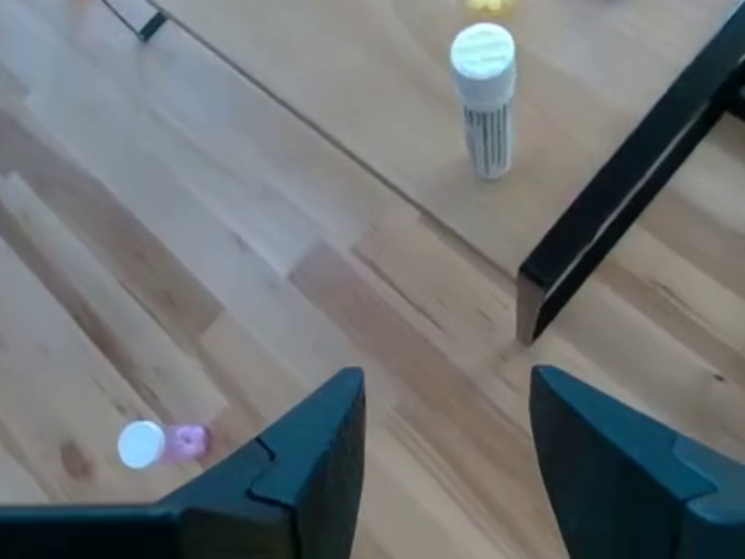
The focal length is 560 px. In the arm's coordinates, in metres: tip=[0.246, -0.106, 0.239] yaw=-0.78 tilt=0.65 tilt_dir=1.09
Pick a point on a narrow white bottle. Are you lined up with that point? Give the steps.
Narrow white bottle: pixel (482, 50)
Going straight down, the gripper lands at: (508, 424)
Error right in the image ≈ 0.005 m, ignoring height (the point only appears left of the landing spot because of the viewpoint)
Error up in the image ≈ 0.098 m
Image right, in the arm's axes = (cos(yaw), sin(yaw)) = (cos(-0.78), sin(-0.78)) = (0.711, -0.703)
Image up, in the arm's axes = (-sin(yaw), cos(yaw)) = (0.703, 0.711)
Move = error right * image right + error up * image up = 0.005 * (0.711, -0.703) + 0.098 * (0.703, 0.711) = (0.072, 0.066) m
Goal = tip + move = (0.246, -0.106) + (0.072, 0.066) = (0.318, -0.040) m
Distance to move = sqrt(0.072^2 + 0.066^2) = 0.098 m
Lined up (within 0.02 m)? 0.098 >= 0.02, so no
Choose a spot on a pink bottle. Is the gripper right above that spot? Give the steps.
Pink bottle: pixel (148, 444)
Going straight down, the gripper lands at: (508, 424)
Error right in the image ≈ -0.203 m
Error up in the image ≈ -0.012 m
Image right, in the arm's axes = (cos(yaw), sin(yaw)) = (cos(-0.78), sin(-0.78)) = (0.711, -0.703)
Image up, in the arm's axes = (-sin(yaw), cos(yaw)) = (0.703, 0.711)
Move = error right * image right + error up * image up = -0.203 * (0.711, -0.703) + (-0.012) * (0.703, 0.711) = (-0.153, 0.134) m
Goal = tip + move = (0.246, -0.106) + (-0.153, 0.134) = (0.093, 0.028) m
Distance to move = sqrt((-0.153)^2 + 0.134^2) = 0.203 m
Lined up (within 0.02 m)? 0.203 >= 0.02, so no
